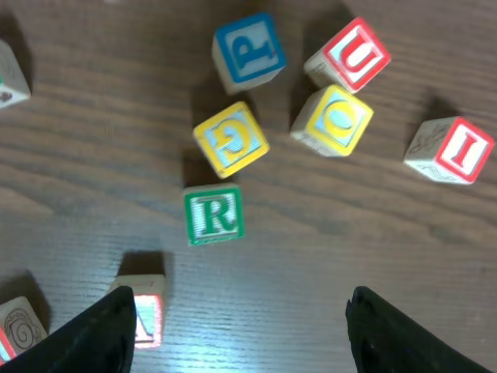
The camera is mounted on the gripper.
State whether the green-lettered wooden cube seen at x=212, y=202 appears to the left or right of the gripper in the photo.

left

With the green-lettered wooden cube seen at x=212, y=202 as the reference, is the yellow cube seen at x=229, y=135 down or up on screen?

up

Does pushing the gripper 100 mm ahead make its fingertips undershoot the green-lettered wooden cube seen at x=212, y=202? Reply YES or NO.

NO

